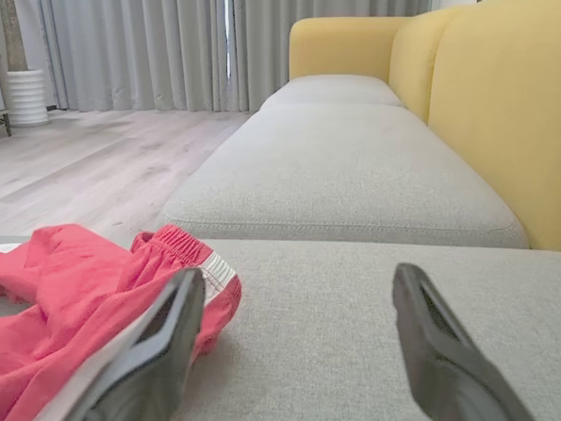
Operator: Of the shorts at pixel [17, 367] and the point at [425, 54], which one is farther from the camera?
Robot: The point at [425, 54] is the more distant one.
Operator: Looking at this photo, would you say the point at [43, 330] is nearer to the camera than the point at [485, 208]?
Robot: yes
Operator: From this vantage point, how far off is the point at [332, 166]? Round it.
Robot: The point at [332, 166] sits about 80 centimetres away.
